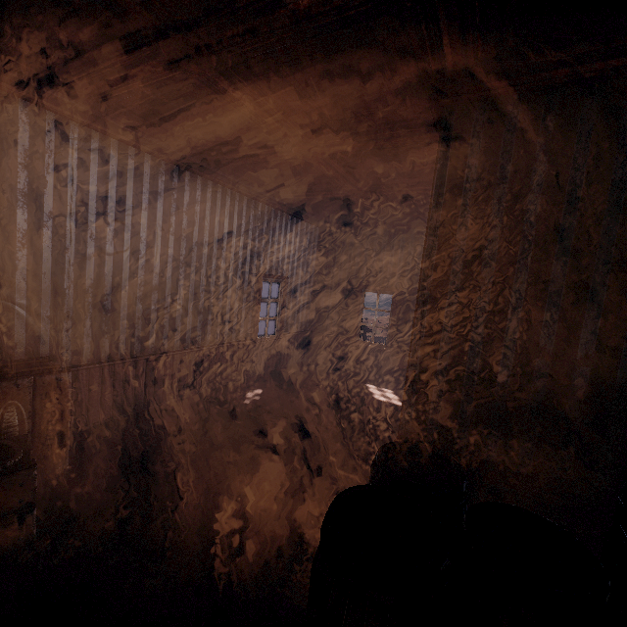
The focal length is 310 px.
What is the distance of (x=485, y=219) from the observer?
7.98ft

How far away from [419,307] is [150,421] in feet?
13.3

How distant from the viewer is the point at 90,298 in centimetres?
399

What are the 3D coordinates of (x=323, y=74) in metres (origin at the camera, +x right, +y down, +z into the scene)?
(0.09, -2.00, 2.63)

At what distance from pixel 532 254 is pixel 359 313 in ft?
19.4

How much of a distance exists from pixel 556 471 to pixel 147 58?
15.1 feet

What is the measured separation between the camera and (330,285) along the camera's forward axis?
862 centimetres

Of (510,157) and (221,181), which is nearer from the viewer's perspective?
(510,157)

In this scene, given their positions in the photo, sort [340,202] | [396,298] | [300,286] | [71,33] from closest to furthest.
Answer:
[71,33] < [340,202] < [396,298] < [300,286]

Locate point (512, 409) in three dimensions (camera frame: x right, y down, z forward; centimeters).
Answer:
(152, 73, 238)

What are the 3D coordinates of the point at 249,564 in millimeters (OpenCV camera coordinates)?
(-498, 1949, 2432)

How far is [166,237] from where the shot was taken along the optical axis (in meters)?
4.78

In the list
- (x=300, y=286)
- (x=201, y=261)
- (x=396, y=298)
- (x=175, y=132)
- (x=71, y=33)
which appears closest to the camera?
(x=71, y=33)

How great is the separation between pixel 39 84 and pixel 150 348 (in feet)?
10.8

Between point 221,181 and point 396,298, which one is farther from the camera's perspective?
point 396,298

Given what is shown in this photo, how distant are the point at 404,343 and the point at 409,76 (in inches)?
235

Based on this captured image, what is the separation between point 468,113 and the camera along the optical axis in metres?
2.47

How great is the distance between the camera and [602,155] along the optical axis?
6.85ft

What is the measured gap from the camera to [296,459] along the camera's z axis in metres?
3.92

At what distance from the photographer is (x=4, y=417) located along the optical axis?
2.73 m

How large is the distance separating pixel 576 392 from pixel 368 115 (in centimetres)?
302

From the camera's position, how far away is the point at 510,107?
233cm

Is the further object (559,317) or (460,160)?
(460,160)
